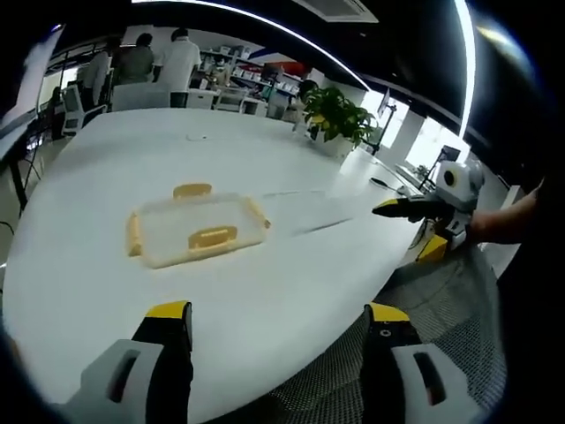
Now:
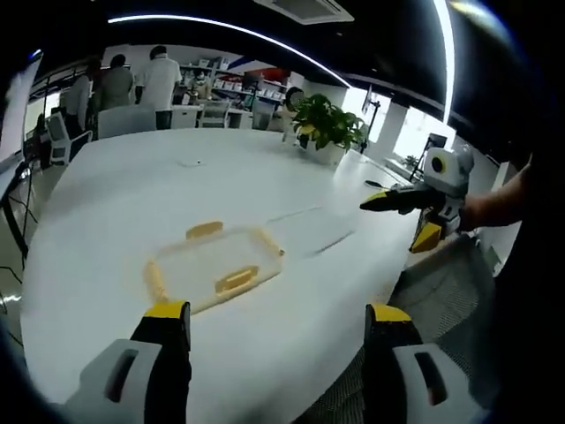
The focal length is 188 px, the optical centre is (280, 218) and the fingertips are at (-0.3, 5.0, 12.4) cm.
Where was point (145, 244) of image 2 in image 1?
[135, 201]
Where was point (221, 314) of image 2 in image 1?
[190, 271]
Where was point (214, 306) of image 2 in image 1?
[185, 263]
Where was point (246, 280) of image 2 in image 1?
[222, 240]
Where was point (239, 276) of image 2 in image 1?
[214, 234]
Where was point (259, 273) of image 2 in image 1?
[238, 237]
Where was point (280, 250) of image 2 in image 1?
[265, 220]
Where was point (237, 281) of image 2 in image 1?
[211, 239]
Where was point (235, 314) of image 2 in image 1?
[206, 274]
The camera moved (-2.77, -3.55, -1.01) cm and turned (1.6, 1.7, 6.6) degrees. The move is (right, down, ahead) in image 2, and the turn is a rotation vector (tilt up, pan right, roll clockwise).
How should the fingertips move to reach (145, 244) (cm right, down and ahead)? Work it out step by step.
Match in image 1: (135, 201)
Lens distortion: too large to triangulate
Depth by eye: about 22.9 cm
Right of the camera: about -20.5 cm
Down from the camera: about 4.0 cm
From the fingertips = (right, down, depth) - fingertips = (-20.5, 4.0, 22.9) - (-0.3, 5.0, 12.4) = (-20.2, -1.0, 10.5) cm
Is that point where the fingertips would close? no
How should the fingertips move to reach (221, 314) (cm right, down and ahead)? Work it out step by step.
Match in image 1: (190, 271)
Lens distortion: large, but it mostly cancels out here
With the camera's turn undone = (190, 271) rotated by (-1.6, -1.7, -6.6) degrees = (189, 288)
Disparity in x = 189 - 221 = -32 px
Pixels from centre = 189 - 280 = -91 px
Depth = (focal length * move right - pixels from centre * move ahead) / disparity = (188 * (-2.77) - (-91) * (-1.01)) / (-32) = (-520.76 - 91.91) / (-32) = -612.67 / (-32) = 19.1 cm
Right of the camera: about -7.0 cm
Down from the camera: about 11.3 cm
From the fingertips = (right, down, depth) - fingertips = (-7.0, 11.3, 19.1) - (-0.3, 5.0, 12.4) = (-6.7, 6.3, 6.7) cm
Is that point where the fingertips would close? no
